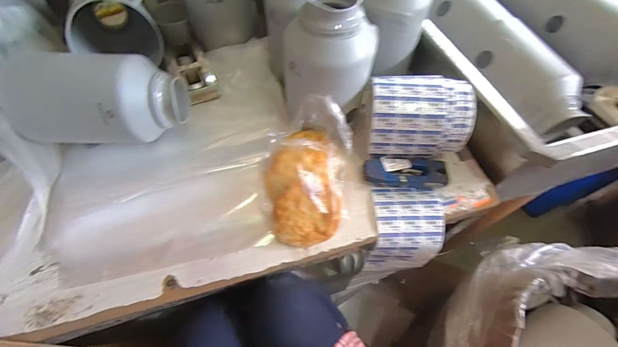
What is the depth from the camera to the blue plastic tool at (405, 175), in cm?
45.1
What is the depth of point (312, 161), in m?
0.36
